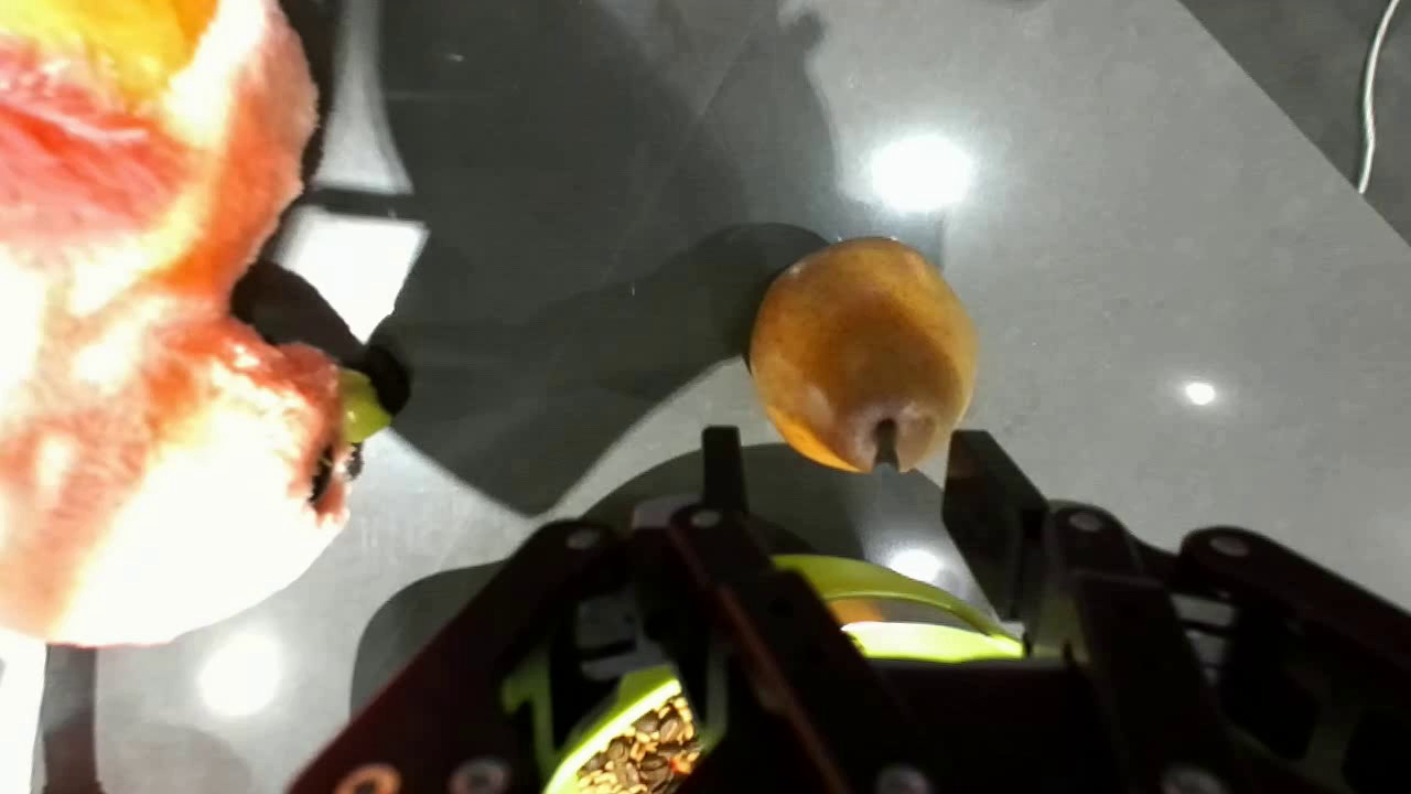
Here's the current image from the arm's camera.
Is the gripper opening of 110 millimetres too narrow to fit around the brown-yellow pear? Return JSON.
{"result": false}
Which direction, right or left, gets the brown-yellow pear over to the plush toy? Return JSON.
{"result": "left"}
